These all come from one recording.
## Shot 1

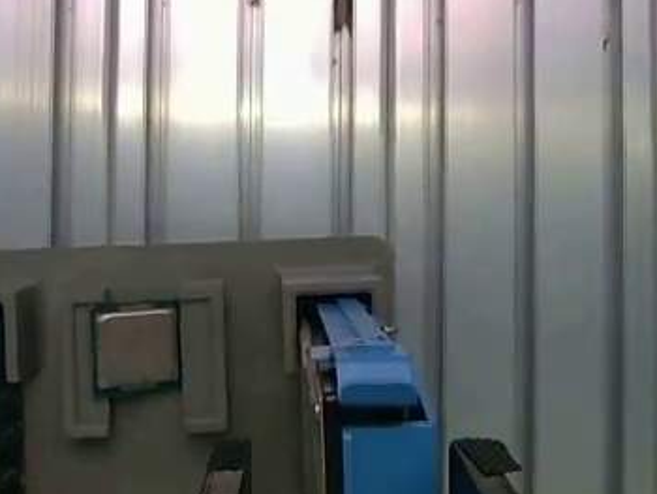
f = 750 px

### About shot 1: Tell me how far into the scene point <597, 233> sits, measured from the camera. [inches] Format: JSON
{"result_in": 13.0}

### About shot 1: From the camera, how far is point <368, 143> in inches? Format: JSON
{"result_in": 12.7}

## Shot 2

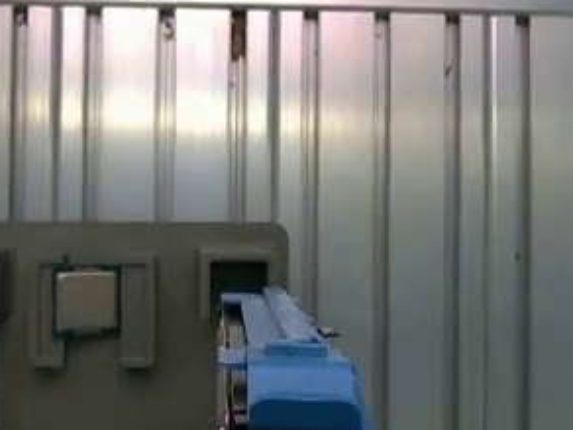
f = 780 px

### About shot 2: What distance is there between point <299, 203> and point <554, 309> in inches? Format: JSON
{"result_in": 6.1}

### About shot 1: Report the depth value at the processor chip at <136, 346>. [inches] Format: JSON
{"result_in": 11.9}

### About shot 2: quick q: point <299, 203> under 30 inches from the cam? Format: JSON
{"result": true}

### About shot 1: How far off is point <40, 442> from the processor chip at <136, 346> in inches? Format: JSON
{"result_in": 2.3}

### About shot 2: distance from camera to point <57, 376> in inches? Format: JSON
{"result_in": 16.1}

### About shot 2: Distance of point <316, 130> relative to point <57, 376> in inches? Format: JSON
{"result_in": 7.6}

